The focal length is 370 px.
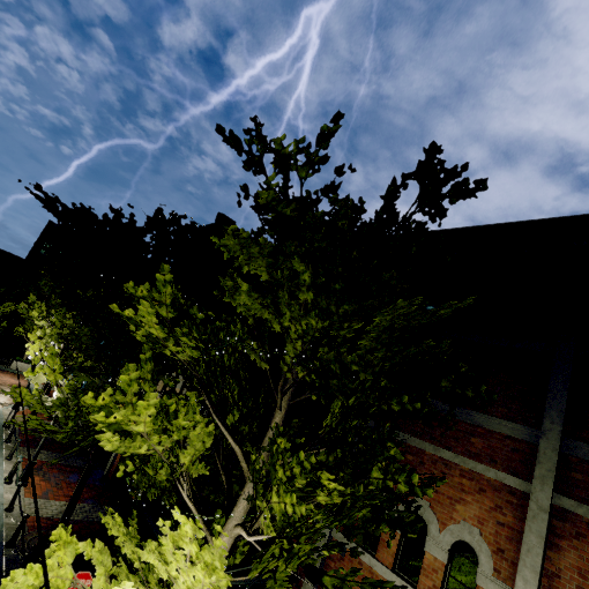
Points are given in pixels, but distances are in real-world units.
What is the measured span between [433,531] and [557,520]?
2.17 m

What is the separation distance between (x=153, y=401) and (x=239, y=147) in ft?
9.92

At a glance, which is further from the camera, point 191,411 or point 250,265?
point 191,411

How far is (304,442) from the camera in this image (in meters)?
5.83

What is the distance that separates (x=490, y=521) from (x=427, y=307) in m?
4.70

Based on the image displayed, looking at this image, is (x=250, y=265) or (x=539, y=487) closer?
(x=250, y=265)

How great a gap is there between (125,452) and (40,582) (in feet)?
5.49

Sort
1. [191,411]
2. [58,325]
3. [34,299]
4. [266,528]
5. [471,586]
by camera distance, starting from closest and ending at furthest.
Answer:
[266,528]
[191,411]
[471,586]
[58,325]
[34,299]

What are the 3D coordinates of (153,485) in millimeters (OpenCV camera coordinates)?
(-1957, 2638, 5288)

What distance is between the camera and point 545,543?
595 cm

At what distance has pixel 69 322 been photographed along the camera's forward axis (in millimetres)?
21081

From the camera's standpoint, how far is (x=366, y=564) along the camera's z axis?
7922mm

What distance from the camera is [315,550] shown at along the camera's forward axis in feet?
13.1

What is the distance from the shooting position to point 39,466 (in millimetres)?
16422

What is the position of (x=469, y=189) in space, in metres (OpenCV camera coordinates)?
(1.64, -0.98, 3.39)

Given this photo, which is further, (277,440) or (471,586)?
(471,586)

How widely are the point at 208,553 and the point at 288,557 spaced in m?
1.78

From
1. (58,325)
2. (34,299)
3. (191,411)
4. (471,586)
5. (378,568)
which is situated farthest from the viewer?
(34,299)

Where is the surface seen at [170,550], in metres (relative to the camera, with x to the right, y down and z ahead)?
(-1.57, 3.23, 4.86)

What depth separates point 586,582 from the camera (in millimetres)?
5532

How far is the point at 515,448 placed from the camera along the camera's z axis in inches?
268

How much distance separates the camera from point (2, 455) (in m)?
15.9

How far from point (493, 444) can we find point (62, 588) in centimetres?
708
